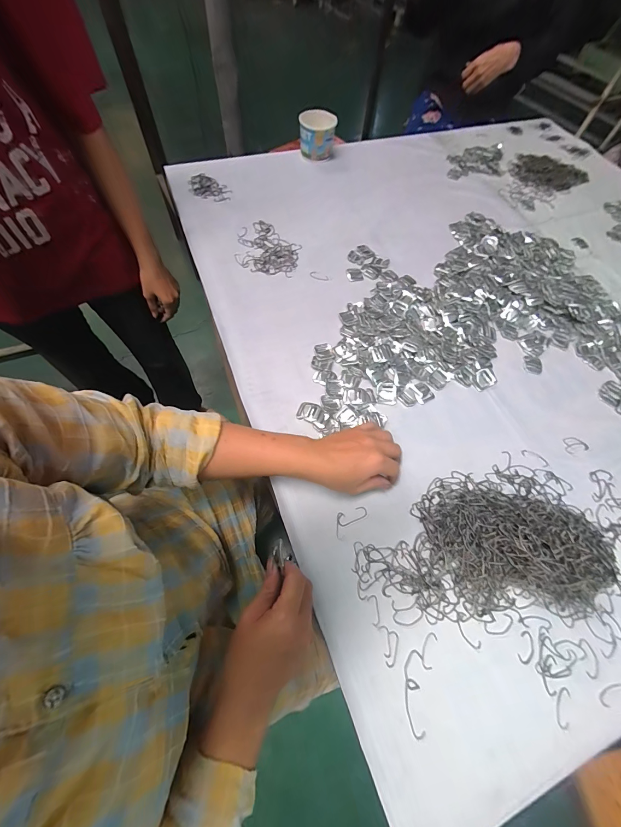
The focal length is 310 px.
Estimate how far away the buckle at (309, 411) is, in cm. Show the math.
Opposite edges: (295, 414), (324, 414)
Physical span ~ 4.3 cm
Span in pixels = 324 - 295 = 29 px
Depth = focal length * physical span / span in pixels = 310 * 4.3 / 29 = 46.0 cm
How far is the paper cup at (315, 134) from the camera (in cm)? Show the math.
Opposite edges: (318, 108), (318, 161)
Physical span ~ 13.2 cm
Span in pixels = 161 - 108 = 53 px
Depth = focal length * physical span / span in pixels = 310 * 13.2 / 53 = 77.2 cm
